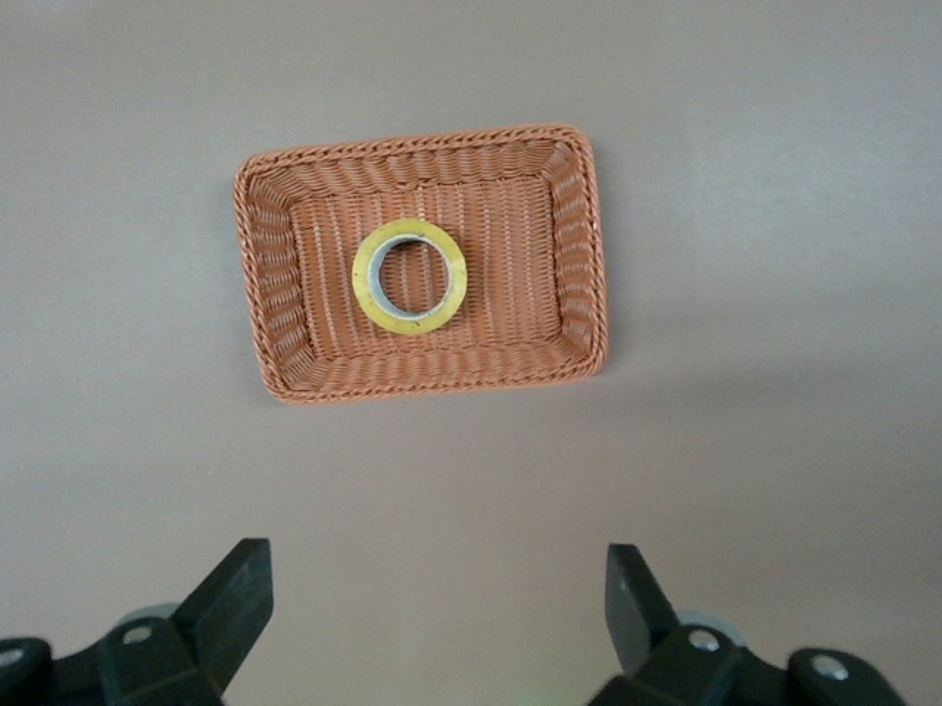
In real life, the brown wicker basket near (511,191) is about 34cm long.
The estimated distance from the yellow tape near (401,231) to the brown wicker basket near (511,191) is 13cm.
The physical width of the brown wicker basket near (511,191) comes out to 24cm.
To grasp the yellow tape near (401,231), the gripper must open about 11cm.
